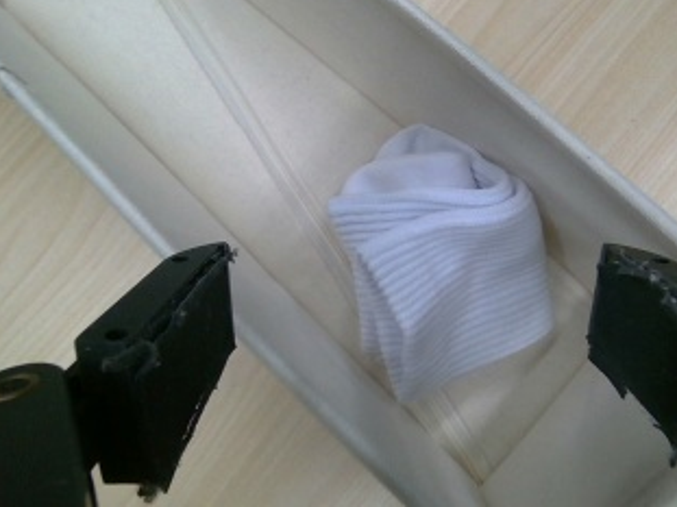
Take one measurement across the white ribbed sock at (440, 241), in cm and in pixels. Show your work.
True size ≈ 10.8 cm
Endpoints: (412, 127), (471, 368)
Size in pixels = √((471 - 412)² + (368 - 127)²) = 248 px
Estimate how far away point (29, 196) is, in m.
0.257
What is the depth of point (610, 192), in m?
0.131
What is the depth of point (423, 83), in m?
0.179
